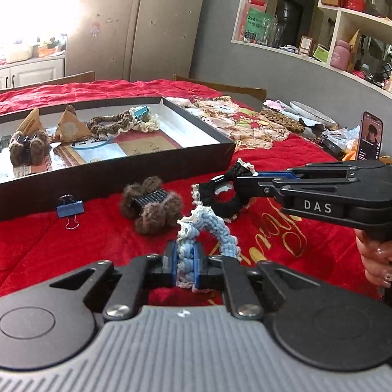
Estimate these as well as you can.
Operator: Measure the phone @ (x=370, y=135) to the light blue crocheted scrunchie @ (x=217, y=230), straight line. Measure in centimetres.
Robot: 50.4 centimeters.
Operator: Measure the black shallow box @ (x=103, y=181) to the blue binder clip @ (x=70, y=208), straight line. Measure in centimetres.
Robot: 4.1 centimeters.
Operator: Measure the point at (x=322, y=165) to the point at (x=273, y=272), straight line. Measure in centimetres.
Robot: 15.3 centimeters.
Operator: Measure the point at (x=22, y=87) to the point at (x=91, y=47), straight line. Measure in centimetres.
Robot: 77.2 centimeters.
Operator: Measure the point at (x=224, y=201) to the point at (x=56, y=176), straight line. Measure in centimetres.
Robot: 17.0 centimeters.
Operator: i need the depth for the phone @ (x=370, y=135)
Measure in centimetres.
Robot: 40.7 centimeters.
